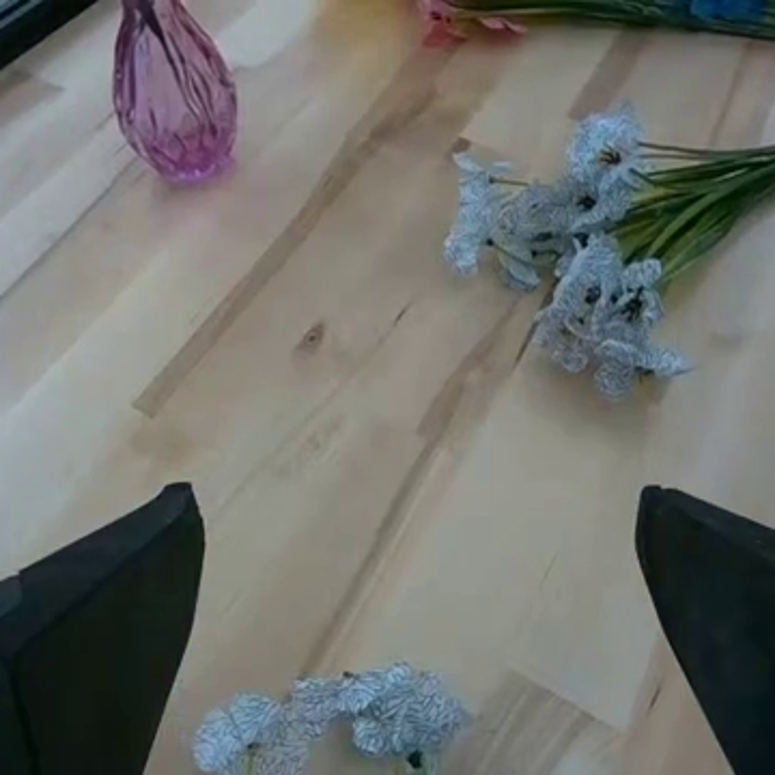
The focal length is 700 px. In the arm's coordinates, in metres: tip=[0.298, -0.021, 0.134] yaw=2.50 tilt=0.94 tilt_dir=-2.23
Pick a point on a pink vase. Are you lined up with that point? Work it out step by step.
Pink vase: pixel (175, 87)
Spot straight below the gripper: (387, 682)
Offset right in the picture ≈ -0.094 m
Offset up in the picture ≈ 0.252 m
Picture right, in the arm's axes = (cos(yaw), sin(yaw)) = (cos(2.50), sin(2.50)) = (-0.801, 0.598)
Picture up, in the arm's axes = (-sin(yaw), cos(yaw)) = (-0.598, -0.801)
Move = offset right × picture right + offset up × picture up = -0.094 × (-0.801, 0.598) + 0.252 × (-0.598, -0.801) = (-0.075, -0.258) m
Goal = tip + move = (0.298, -0.021) + (-0.075, -0.258) = (0.223, -0.279) m
Distance to move = √((-0.075)² + (-0.258)²) = 0.269 m
Lined up (within 0.02 m)? 0.269 ≥ 0.02, so no
